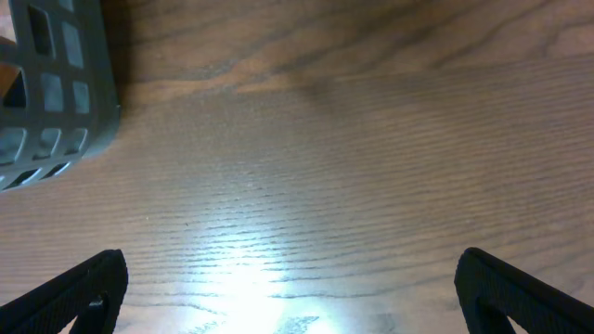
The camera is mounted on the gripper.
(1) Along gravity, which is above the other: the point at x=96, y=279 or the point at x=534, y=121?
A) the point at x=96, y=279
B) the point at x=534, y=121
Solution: A
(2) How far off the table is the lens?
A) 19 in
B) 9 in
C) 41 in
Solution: B
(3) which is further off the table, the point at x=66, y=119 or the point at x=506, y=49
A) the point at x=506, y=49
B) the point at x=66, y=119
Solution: B
